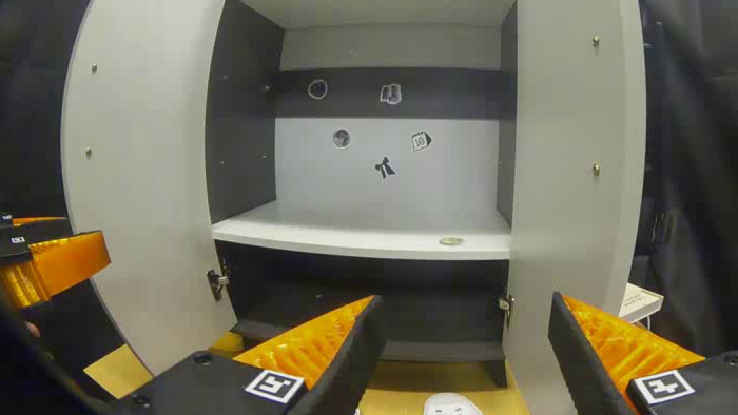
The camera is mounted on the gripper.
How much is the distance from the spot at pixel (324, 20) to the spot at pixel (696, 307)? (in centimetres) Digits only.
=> 133.3
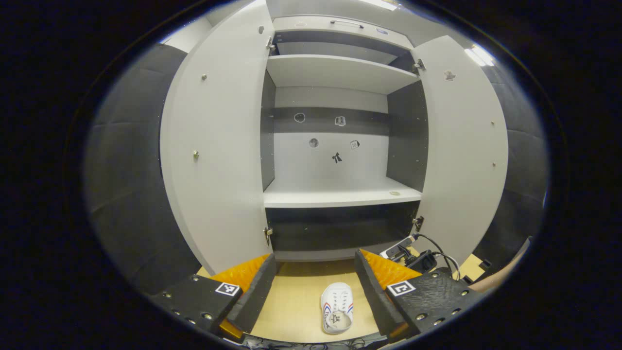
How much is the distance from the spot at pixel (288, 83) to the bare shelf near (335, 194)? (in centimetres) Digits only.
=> 51.7
